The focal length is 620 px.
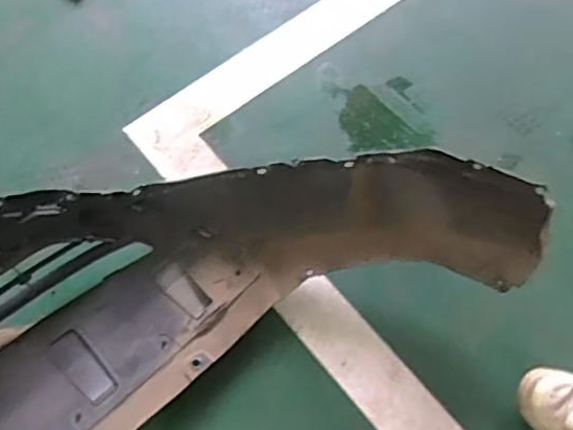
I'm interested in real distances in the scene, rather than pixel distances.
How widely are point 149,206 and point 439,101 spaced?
61.3 centimetres

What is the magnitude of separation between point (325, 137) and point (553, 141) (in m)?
0.431

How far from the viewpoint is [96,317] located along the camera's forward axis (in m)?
0.972

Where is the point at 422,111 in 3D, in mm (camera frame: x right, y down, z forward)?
(261, -201, 1237)

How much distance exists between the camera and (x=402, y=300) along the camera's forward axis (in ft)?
3.517

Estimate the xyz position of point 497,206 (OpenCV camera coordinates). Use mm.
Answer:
(317, -13, 972)

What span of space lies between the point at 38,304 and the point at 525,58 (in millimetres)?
1062

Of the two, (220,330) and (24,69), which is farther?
(24,69)

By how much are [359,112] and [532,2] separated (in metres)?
0.486

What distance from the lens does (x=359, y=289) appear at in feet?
3.495

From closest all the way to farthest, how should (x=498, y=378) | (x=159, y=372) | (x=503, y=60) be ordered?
(x=159, y=372) < (x=498, y=378) < (x=503, y=60)

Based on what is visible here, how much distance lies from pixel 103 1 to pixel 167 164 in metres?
0.424

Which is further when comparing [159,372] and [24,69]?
[24,69]

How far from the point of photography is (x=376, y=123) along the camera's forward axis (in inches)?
47.54

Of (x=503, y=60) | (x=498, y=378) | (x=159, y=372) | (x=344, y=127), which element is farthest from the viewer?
(x=503, y=60)

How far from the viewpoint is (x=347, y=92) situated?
4.062 ft

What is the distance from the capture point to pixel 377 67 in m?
1.274

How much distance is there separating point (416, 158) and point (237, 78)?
1.370 feet

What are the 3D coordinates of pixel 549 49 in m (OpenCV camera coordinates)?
(0.533, -0.337, 1.330)

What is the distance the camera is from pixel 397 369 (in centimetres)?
101.9

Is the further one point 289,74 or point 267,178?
point 289,74

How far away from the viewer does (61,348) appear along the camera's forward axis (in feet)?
3.132

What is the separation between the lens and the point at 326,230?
1023 millimetres
